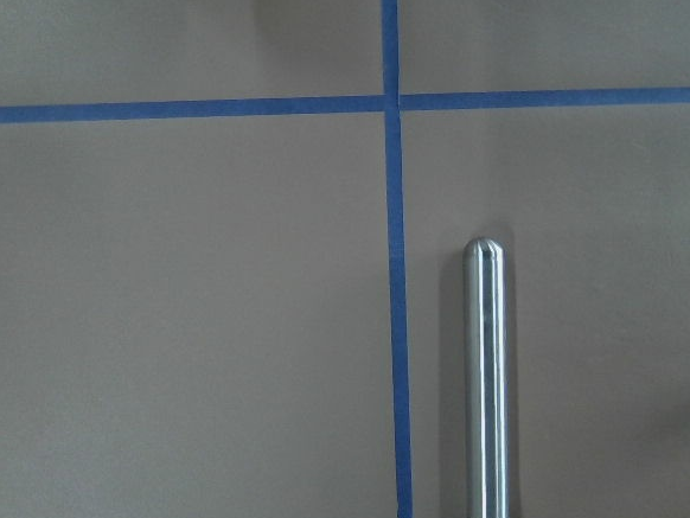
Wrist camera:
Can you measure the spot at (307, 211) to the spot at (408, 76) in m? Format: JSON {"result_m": 0.10}
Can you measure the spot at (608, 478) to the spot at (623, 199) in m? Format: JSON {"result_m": 0.18}
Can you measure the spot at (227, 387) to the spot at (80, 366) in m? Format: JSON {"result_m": 0.09}
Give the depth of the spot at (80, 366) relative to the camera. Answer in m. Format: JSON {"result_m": 0.34}
